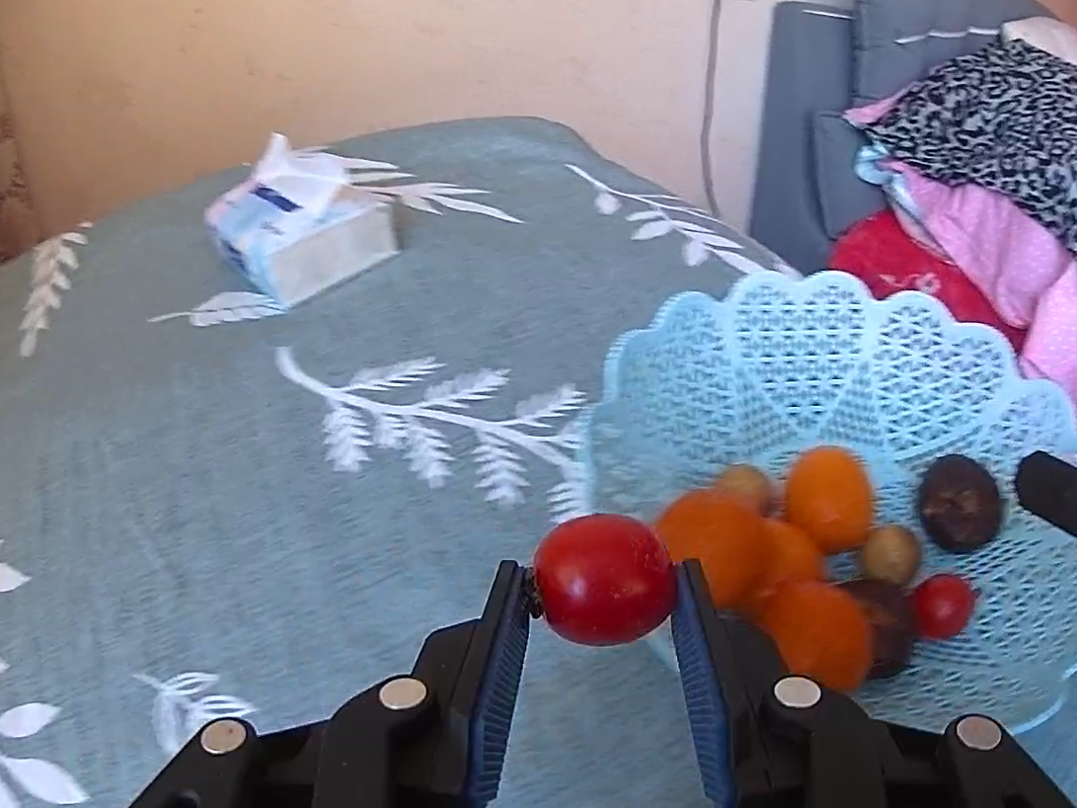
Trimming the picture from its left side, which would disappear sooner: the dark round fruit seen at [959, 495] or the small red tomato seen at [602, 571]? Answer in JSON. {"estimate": "the small red tomato"}
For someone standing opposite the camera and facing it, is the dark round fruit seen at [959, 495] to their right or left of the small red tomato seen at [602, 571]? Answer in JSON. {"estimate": "left"}
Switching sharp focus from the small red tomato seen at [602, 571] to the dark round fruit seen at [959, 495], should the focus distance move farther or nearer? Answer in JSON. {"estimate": "farther"}
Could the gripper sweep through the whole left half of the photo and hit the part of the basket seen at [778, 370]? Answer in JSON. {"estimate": "no"}
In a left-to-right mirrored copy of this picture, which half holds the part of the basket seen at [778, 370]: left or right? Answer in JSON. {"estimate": "left"}
